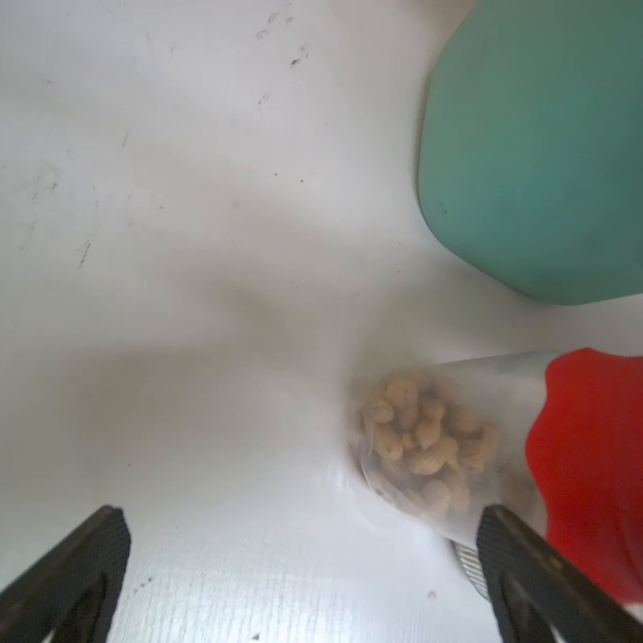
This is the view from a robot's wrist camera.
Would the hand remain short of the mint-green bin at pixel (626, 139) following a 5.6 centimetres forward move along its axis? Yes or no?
Yes
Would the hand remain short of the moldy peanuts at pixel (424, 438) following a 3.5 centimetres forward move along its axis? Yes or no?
Yes
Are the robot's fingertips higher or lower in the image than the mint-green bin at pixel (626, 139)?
The robot's fingertips are lower in the image.
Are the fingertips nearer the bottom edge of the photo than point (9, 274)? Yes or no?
Yes.
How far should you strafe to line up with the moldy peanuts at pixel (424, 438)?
That's 1.9 inches to the right.
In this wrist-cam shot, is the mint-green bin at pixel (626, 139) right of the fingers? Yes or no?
Yes
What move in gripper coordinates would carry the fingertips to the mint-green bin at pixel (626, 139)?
Shift 5.2 inches to the right, 3.3 inches up and 3.9 inches forward.
